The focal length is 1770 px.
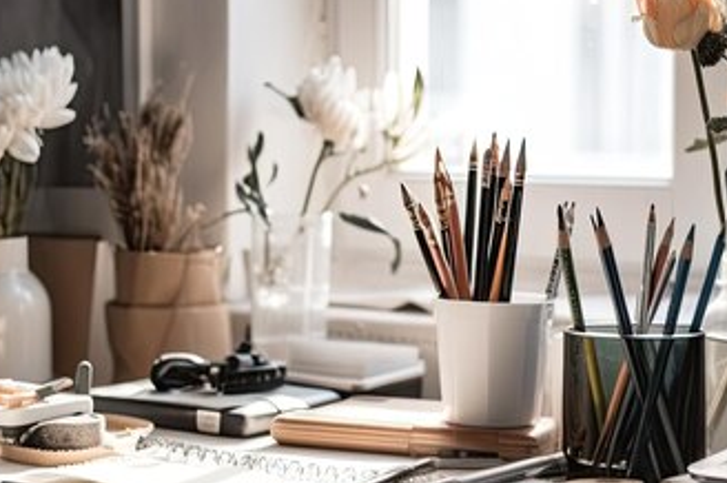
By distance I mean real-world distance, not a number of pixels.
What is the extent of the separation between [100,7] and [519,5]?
51 cm

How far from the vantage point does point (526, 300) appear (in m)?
1.56

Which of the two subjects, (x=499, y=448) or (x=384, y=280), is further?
(x=384, y=280)

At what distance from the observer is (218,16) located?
2.10 m

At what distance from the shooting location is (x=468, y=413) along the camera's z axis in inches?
61.7

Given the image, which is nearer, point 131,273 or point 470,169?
point 470,169

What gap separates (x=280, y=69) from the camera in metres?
2.19

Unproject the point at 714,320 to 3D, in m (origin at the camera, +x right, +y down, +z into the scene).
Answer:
(0.29, 0.07, 1.49)

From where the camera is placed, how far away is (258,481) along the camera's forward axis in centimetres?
145

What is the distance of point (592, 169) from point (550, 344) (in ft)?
1.76

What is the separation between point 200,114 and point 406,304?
34 cm

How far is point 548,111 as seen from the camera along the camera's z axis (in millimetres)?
2126

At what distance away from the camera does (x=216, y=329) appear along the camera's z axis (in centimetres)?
199

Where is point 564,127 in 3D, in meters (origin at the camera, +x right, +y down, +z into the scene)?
(0.24, -0.14, 2.11)

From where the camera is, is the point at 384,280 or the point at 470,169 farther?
the point at 384,280

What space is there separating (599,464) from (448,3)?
880 mm

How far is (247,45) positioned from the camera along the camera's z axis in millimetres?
2128

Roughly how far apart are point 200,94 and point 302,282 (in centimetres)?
33

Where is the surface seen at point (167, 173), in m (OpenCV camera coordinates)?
(-0.22, -0.08, 2.00)

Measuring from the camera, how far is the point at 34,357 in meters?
1.95

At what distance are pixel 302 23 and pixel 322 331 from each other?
1.52ft
